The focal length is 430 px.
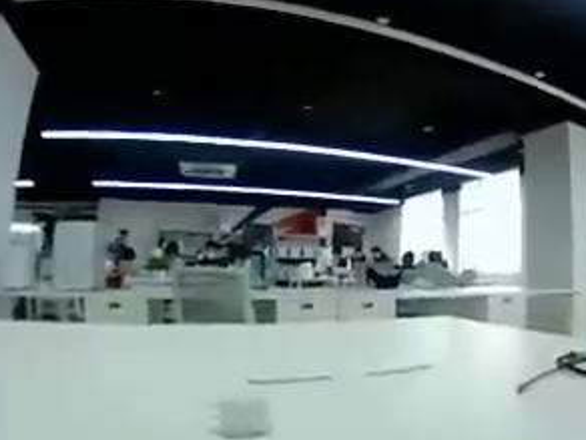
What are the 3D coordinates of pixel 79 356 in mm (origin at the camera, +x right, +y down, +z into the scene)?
(-418, 230, 693)

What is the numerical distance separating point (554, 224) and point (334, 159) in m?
3.23

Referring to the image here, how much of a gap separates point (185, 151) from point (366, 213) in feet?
9.71

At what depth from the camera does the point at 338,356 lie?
2.486 ft

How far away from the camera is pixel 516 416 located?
369 mm

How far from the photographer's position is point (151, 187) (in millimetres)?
6476

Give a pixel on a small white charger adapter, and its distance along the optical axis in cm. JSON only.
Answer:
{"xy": [245, 420], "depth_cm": 37.9}

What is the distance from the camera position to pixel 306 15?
9.425 feet

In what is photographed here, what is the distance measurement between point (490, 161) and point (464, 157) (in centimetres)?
39.3

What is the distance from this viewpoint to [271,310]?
2.68m

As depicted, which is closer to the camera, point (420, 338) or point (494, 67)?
point (420, 338)

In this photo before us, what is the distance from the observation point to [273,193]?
670.3 cm

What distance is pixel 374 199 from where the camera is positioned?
6.55 meters

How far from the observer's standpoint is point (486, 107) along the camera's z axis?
14.083ft

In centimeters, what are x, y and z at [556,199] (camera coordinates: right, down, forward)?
(293.7, -28.9, 410.4)

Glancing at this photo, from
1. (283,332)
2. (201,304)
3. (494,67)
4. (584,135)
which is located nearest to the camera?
(283,332)

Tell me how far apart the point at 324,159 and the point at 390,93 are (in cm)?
206.6

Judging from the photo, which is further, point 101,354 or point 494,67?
point 494,67
